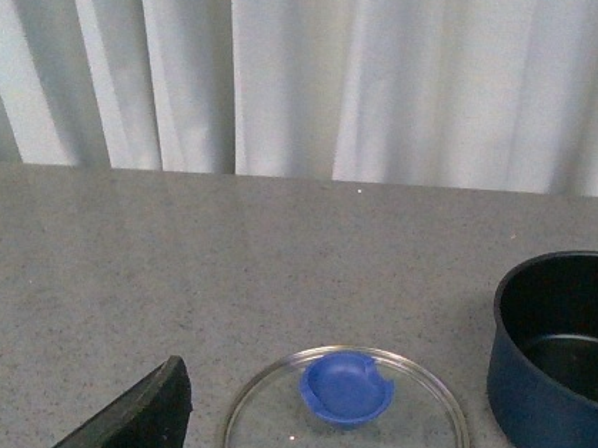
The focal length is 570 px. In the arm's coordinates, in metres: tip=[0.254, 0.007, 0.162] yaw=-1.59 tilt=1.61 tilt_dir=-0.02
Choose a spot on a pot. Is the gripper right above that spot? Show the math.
Pot: at (587, 320)
Spot straight below the gripper: below the picture
Gap right in the picture ≈ 0.184 m
Gap up in the picture ≈ 0.309 m
Picture right, in the arm's axes = (cos(yaw), sin(yaw)) = (cos(-1.59), sin(-1.59)) = (-0.019, -1.000)
Picture up, in the arm's axes = (-sin(yaw), cos(yaw)) = (1.000, -0.019)
Move = gap right * picture right + gap up * picture up = 0.184 * (-0.019, -1.000) + 0.309 * (1.000, -0.019) = (0.306, -0.190) m
Goal = tip + move = (0.254, 0.007) + (0.306, -0.190) = (0.560, -0.183) m
Length of the move = sqrt(0.306^2 + (-0.190)^2) = 0.360 m
Lined up (within 0.02 m)? 0.360 >= 0.02, so no
